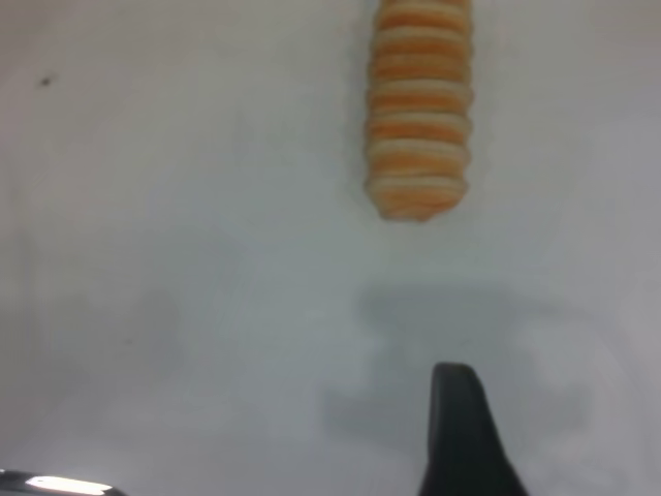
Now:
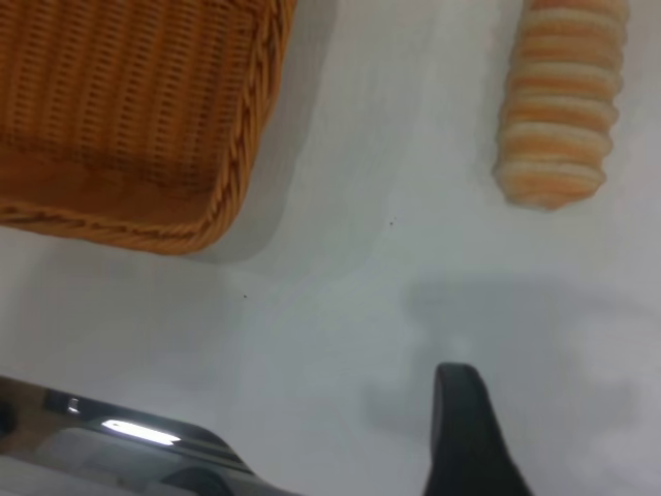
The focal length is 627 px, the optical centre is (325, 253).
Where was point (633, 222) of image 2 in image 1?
[499, 225]
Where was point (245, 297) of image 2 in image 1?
[125, 342]
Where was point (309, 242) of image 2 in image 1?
[188, 277]
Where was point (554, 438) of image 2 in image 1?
hidden
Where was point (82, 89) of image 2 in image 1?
out of view
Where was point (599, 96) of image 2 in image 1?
[452, 109]
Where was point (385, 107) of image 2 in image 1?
[252, 134]
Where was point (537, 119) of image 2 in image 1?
[397, 135]
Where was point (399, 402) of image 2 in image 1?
[296, 429]
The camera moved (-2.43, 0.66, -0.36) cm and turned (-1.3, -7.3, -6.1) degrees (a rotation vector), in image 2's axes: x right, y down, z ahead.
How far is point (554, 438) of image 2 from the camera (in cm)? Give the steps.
Match in image 1: hidden, so can't triangulate
Estimated depth ≈ 37.3 cm
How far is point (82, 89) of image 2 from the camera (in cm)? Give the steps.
Match in image 1: out of view, so can't triangulate
Estimated depth ≈ 40.2 cm
